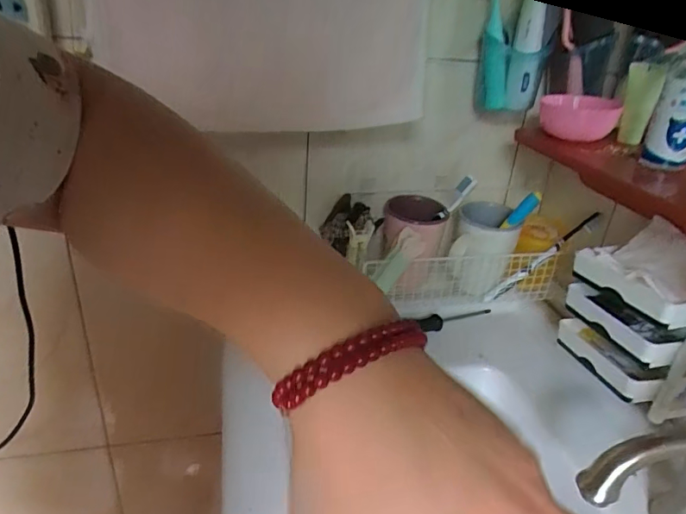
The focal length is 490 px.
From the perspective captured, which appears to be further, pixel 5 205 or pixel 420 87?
pixel 420 87

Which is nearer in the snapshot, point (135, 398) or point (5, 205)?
point (5, 205)

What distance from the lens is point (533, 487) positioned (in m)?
0.15

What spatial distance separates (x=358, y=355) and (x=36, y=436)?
2.592ft

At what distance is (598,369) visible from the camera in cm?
52.0

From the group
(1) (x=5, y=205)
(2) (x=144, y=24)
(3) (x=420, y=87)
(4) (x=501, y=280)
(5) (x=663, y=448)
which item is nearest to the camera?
(1) (x=5, y=205)

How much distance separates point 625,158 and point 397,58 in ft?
0.81

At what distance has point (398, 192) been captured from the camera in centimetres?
65.0

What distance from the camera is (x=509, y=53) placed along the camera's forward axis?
53.1cm

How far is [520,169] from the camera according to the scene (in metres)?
0.65

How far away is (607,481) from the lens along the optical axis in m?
0.37

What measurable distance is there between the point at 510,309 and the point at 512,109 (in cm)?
29.6

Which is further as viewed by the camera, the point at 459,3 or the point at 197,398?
the point at 197,398

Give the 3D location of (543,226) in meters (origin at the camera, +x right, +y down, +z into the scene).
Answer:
(0.257, -0.039, 0.628)

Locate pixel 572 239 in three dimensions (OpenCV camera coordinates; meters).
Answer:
(0.281, -0.022, 0.601)

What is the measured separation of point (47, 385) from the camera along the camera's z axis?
2.361 feet

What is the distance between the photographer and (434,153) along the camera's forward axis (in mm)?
619

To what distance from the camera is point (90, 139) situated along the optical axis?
9.82 inches

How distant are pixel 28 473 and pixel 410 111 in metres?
0.80

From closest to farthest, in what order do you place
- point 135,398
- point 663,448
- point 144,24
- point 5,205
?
1. point 5,205
2. point 663,448
3. point 144,24
4. point 135,398

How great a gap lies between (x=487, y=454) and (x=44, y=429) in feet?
2.61

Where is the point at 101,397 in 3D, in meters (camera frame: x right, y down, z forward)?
(-0.364, 0.211, 0.738)

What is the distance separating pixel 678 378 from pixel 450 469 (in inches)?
17.26
